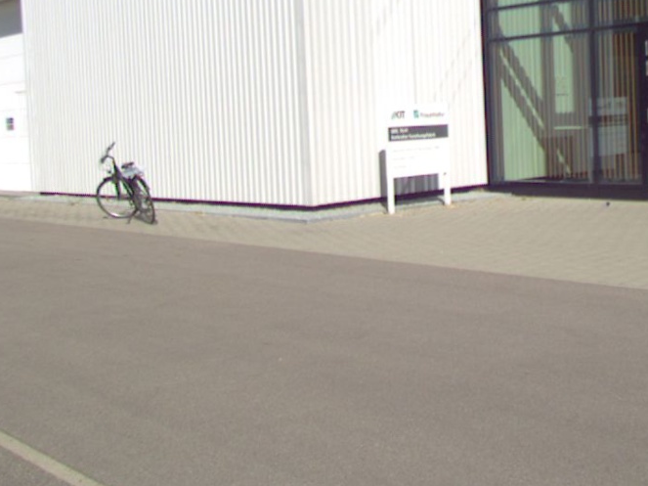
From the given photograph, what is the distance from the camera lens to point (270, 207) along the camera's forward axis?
14871 mm

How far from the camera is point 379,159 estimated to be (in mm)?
14651

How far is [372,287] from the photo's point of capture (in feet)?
27.0

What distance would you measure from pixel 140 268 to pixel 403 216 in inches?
169

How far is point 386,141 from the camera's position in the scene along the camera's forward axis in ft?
44.7

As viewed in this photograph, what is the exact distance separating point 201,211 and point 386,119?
338cm

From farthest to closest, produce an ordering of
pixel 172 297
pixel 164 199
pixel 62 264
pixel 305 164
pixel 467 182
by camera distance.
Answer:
pixel 164 199 → pixel 467 182 → pixel 305 164 → pixel 62 264 → pixel 172 297

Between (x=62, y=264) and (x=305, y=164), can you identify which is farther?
(x=305, y=164)

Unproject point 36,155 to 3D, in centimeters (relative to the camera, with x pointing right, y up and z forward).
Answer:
(-596, 179, 2052)

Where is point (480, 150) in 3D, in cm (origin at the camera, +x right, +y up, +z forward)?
(261, 151, 1607)

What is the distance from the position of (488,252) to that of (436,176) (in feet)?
19.8

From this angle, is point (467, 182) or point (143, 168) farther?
point (467, 182)

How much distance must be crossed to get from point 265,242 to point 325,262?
2.00 meters

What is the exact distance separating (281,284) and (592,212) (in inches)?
216

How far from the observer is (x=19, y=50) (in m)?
22.2

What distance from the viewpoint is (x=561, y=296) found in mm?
7298

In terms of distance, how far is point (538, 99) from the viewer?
669 inches

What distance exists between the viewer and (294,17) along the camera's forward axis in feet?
44.8

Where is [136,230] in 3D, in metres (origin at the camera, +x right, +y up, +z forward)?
(-2.58, 0.18, 13.64)

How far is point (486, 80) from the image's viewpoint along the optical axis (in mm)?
15908

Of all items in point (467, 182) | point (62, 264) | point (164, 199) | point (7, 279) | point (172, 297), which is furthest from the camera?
point (164, 199)

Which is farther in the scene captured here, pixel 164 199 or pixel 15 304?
pixel 164 199

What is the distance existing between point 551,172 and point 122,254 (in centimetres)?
897
